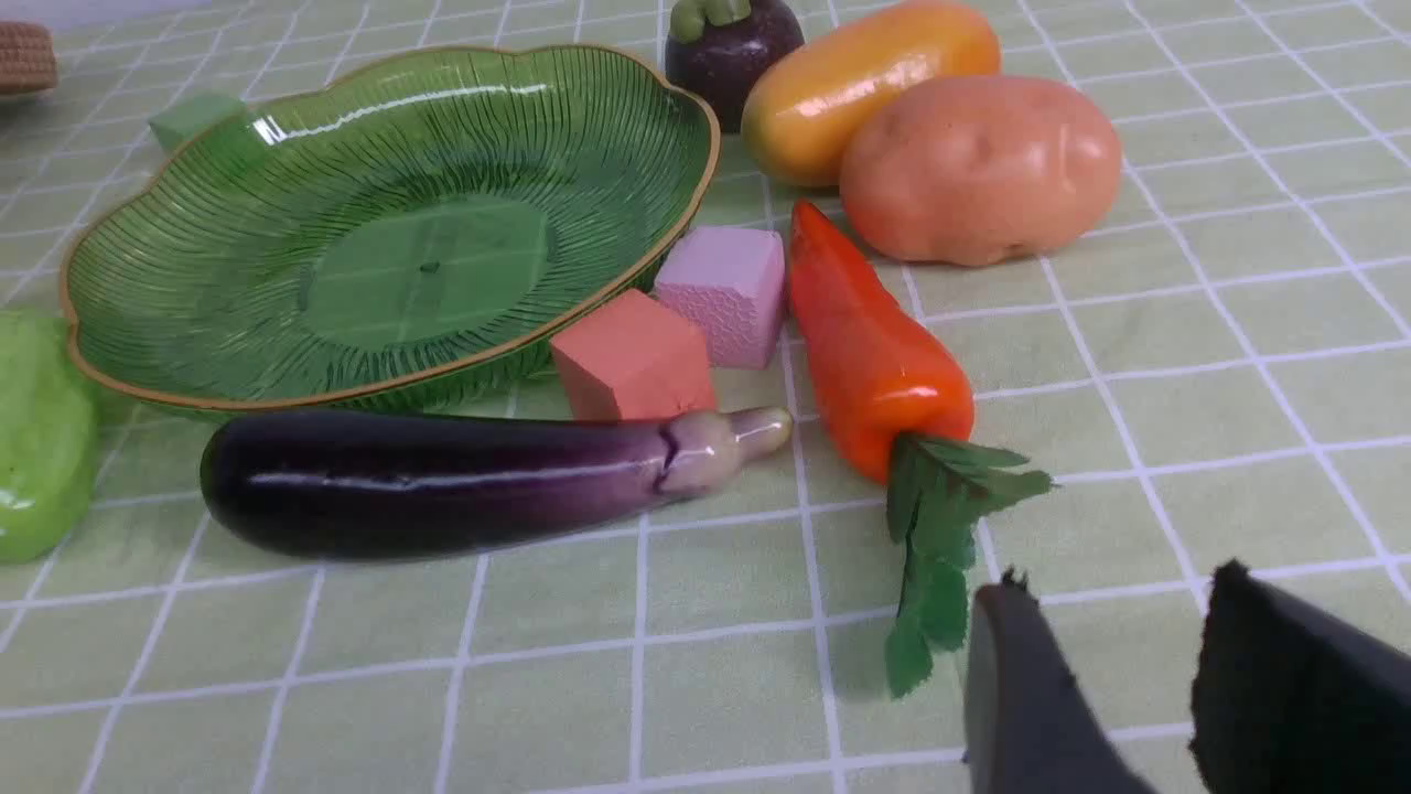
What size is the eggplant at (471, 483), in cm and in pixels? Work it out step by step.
True size: about 14.6 cm
Edge pixels: (201, 485), (726, 482)
Size in the image = sqrt((726 - 201)^2 + (485 - 482)^2) = 525 px
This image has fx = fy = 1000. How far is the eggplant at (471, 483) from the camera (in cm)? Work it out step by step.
Depth = focal length * true size / size in the image = 1000 * 14.6 / 525 = 27.8 cm
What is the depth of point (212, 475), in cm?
27.9
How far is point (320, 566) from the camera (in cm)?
30.0
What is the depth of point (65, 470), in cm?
30.6
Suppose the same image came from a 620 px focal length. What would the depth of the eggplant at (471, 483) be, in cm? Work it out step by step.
Depth = focal length * true size / size in the image = 620 * 14.6 / 525 = 17.2 cm
